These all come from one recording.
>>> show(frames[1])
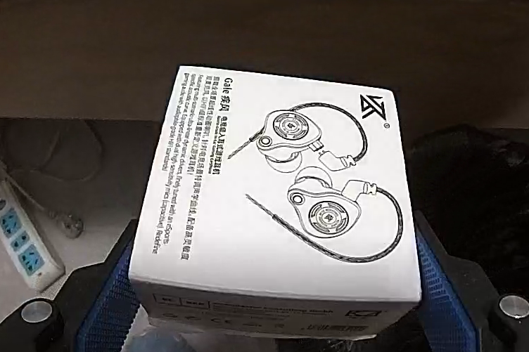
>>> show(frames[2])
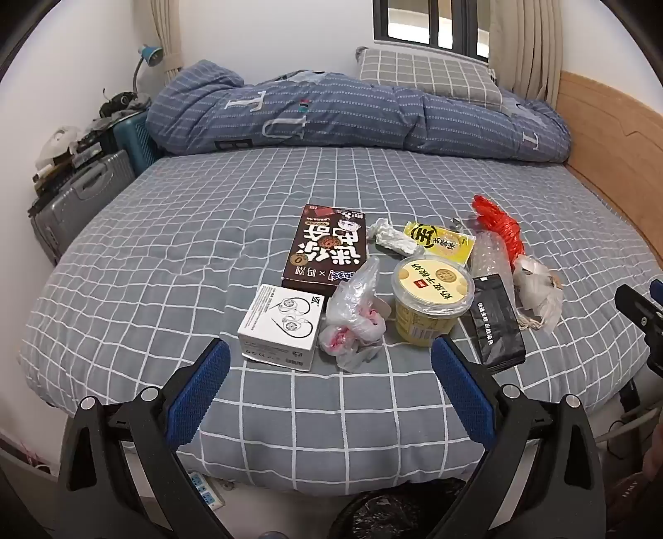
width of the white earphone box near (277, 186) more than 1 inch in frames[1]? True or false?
true

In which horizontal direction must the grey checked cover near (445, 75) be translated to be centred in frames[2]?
left

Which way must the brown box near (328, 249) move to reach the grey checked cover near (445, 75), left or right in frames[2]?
right

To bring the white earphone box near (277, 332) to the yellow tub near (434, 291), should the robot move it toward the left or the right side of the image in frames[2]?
right

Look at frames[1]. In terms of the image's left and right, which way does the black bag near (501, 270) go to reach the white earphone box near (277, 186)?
left

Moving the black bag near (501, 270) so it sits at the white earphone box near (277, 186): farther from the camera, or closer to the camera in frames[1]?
closer

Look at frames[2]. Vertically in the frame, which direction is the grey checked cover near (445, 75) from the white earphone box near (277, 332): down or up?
up

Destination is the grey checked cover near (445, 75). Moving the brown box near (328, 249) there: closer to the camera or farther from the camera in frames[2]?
farther

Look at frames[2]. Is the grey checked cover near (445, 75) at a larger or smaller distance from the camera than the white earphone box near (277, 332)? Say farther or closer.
farther

